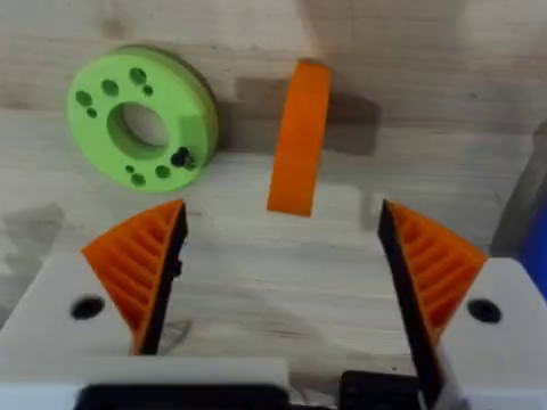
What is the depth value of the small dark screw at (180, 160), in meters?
roughly 0.246m

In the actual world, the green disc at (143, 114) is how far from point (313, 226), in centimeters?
roughly 13.7cm

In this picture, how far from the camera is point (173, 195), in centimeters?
roughly 29.9cm

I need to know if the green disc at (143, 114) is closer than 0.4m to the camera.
yes

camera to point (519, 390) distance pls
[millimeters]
roughly 100mm

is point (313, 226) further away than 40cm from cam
no

